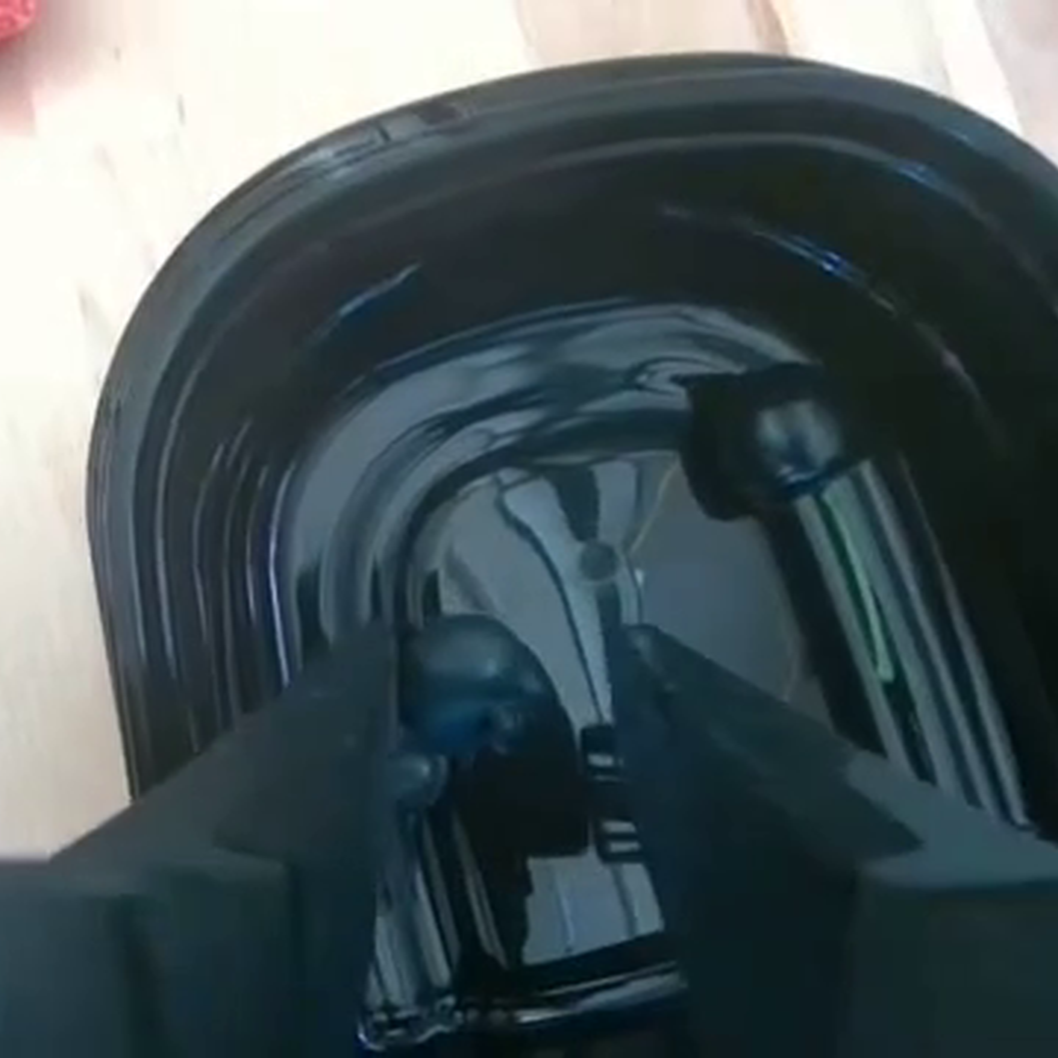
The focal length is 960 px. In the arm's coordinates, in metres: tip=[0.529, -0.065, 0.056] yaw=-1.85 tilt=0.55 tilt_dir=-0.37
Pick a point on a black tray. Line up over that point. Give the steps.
Black tray: pixel (192, 386)
Going straight down, the gripper lands at: (464, 696)
Offset right in the picture ≈ -0.041 m
Offset up in the picture ≈ 0.039 m
Picture right, in the arm's axes = (cos(yaw), sin(yaw)) = (cos(-1.85), sin(-1.85)) = (-0.276, -0.961)
Picture up, in the arm's axes = (-sin(yaw), cos(yaw)) = (0.961, -0.276)
Move = offset right × picture right + offset up × picture up = -0.041 × (-0.276, -0.961) + 0.039 × (0.961, -0.276) = (0.049, 0.029) m
Target = tip + move = (0.529, -0.065) + (0.049, 0.029) = (0.578, -0.036) m
Distance to move = √(0.049² + 0.029²) = 0.057 m
Lined up before moving (within 0.02 m)? 0.057 ≥ 0.02, so no
